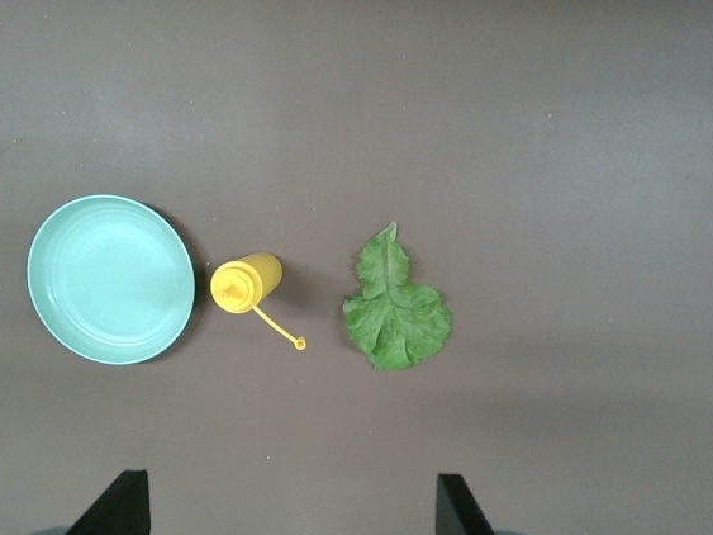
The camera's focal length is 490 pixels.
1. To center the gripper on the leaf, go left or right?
right
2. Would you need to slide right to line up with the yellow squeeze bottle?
No
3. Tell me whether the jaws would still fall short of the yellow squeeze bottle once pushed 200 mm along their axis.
Yes
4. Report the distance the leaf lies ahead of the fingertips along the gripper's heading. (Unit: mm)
410
